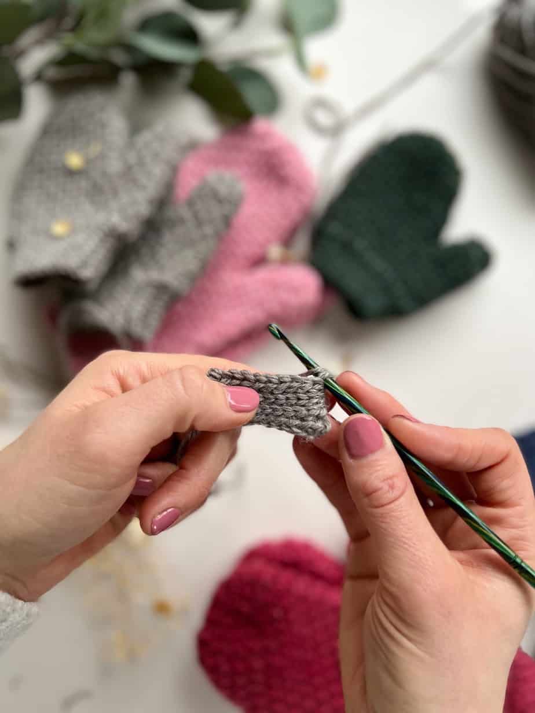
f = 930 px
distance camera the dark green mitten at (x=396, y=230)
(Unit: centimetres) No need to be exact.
57cm

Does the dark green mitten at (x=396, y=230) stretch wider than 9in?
No

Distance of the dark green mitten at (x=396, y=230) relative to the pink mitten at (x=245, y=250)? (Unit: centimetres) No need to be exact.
9cm

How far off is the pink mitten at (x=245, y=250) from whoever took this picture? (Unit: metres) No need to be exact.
0.55m

